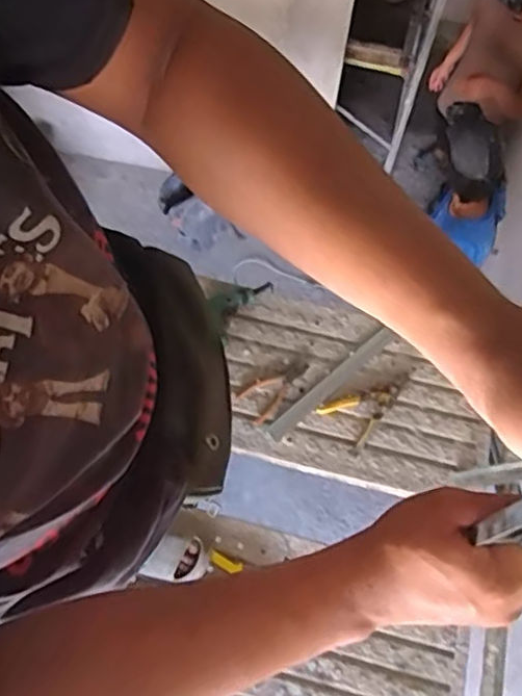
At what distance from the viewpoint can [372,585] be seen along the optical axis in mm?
394

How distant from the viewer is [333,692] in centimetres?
135.7

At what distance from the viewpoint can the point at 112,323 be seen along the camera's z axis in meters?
0.45

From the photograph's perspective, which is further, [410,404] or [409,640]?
[410,404]

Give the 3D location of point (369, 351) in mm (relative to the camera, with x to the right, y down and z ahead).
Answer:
(261, 6, 1581)

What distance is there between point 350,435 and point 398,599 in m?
1.12

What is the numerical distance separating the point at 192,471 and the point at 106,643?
0.19 meters

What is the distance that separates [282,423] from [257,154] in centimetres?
123.4

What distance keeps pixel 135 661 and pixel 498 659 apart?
1227mm

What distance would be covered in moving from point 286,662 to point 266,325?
4.033 feet

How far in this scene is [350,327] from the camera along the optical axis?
63.10 inches

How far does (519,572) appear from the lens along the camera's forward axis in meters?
0.36

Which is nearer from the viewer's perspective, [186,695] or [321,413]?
[186,695]

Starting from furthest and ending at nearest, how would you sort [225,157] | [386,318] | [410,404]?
[410,404] > [225,157] > [386,318]

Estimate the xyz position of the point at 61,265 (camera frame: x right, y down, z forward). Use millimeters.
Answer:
(-120, -50, 395)

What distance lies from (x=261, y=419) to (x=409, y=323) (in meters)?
1.26

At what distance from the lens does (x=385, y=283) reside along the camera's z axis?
11.05 inches

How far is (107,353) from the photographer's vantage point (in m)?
0.45

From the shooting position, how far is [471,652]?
138.1 centimetres

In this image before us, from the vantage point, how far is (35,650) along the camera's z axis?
40.3cm

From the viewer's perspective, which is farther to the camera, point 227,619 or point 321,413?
point 321,413

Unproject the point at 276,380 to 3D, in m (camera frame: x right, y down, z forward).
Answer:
(0.036, 0.074, 1.556)

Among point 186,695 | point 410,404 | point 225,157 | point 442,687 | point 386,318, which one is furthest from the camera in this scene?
point 410,404
